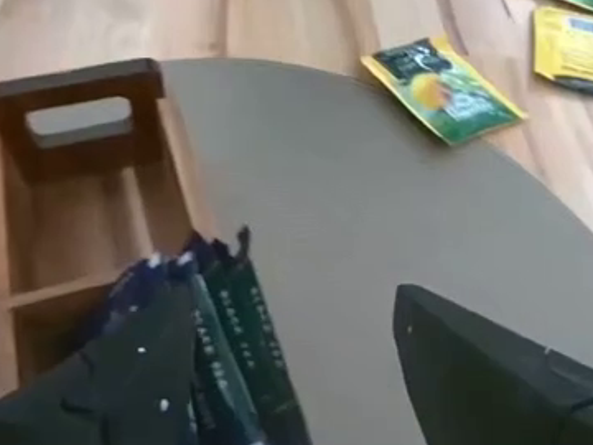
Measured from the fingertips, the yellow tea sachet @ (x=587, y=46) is 316mm away.
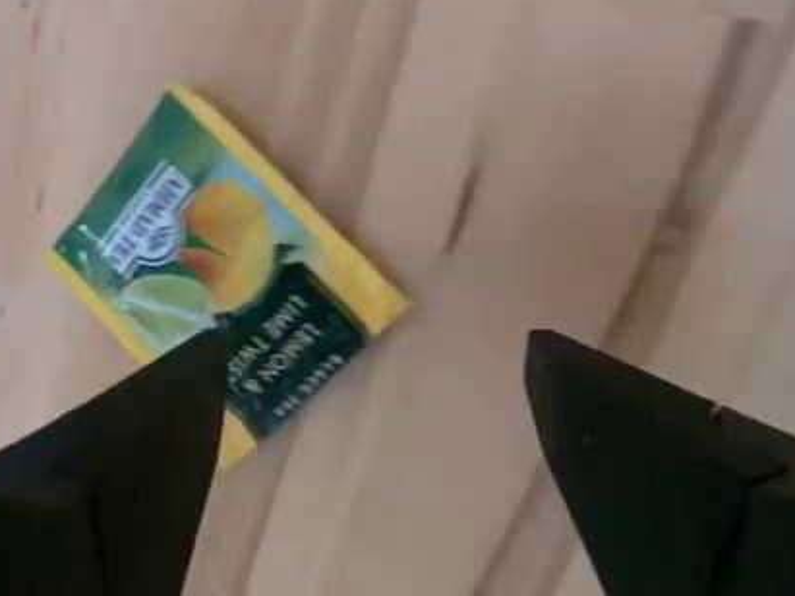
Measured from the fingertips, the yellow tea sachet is 64mm away.
